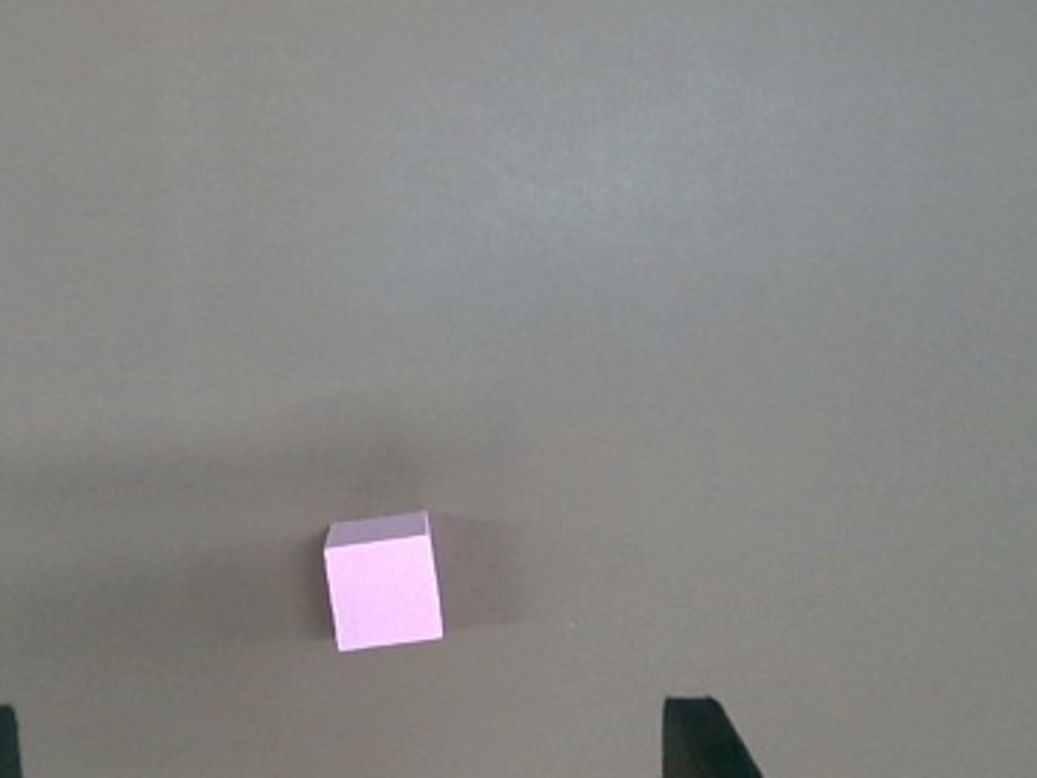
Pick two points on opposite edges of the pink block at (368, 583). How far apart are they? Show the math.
Actual size ≈ 5.9 cm
Opposite edges: (331, 588), (434, 575)
Size in the image = sqrt((434 - 331)^2 + (588 - 575)^2) = 104 px
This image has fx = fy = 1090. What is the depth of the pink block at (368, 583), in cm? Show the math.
Depth = focal length * actual size / size in the image = 1090 * 5.9 / 104 = 61.8 cm
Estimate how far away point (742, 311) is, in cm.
66.3
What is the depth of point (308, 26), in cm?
66.0
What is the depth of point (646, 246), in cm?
66.3
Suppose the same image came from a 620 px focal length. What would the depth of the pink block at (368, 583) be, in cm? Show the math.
Depth = focal length * actual size / size in the image = 620 * 5.9 / 104 = 35.2 cm
